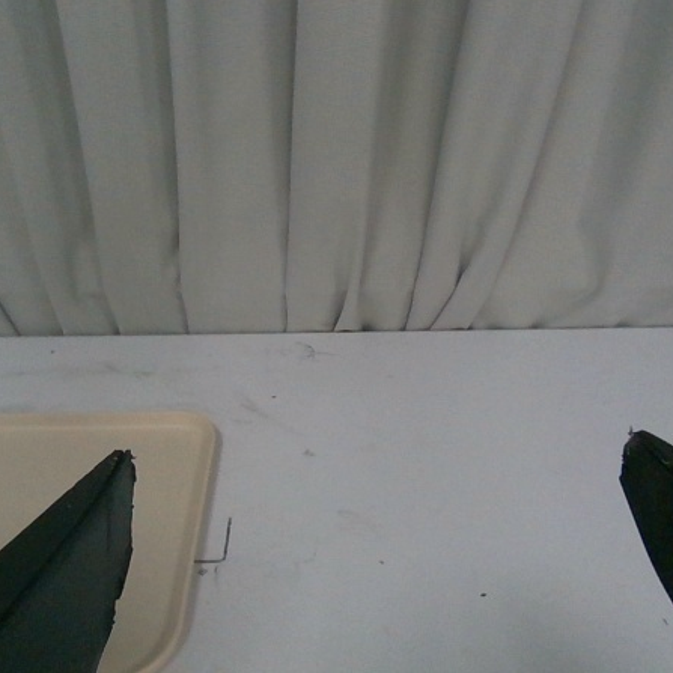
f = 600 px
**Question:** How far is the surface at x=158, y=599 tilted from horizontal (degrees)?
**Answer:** 3°

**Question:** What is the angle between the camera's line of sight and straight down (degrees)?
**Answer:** 57°

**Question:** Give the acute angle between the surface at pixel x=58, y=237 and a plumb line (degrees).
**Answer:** 10°

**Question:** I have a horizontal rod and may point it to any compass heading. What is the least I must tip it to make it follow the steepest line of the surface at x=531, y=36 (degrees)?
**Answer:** 82°

